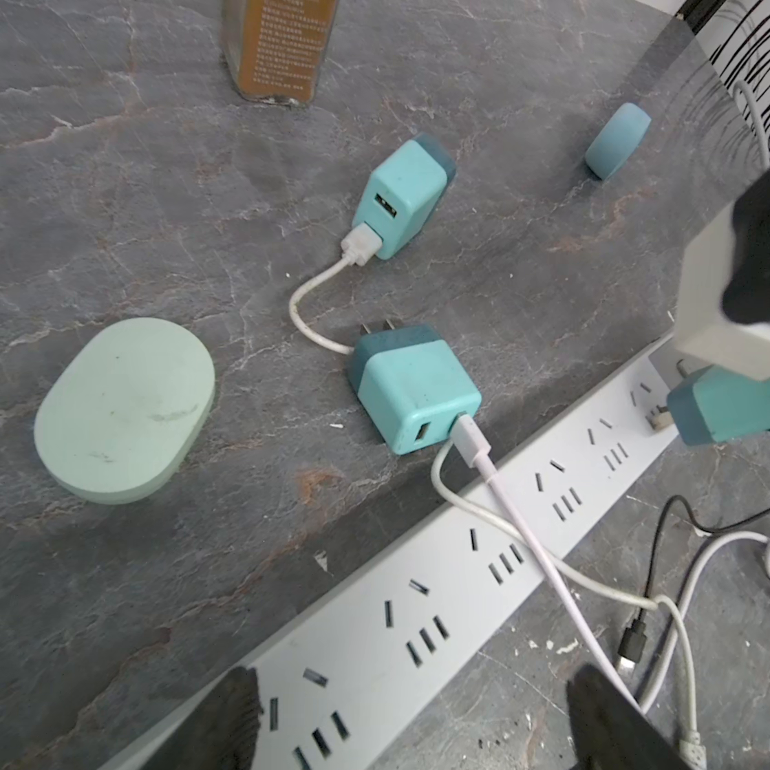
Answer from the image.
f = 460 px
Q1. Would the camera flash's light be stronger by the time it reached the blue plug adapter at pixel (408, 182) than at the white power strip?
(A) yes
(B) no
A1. (B) no

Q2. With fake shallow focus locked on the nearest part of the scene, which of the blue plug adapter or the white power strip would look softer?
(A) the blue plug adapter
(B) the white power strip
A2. (A) the blue plug adapter

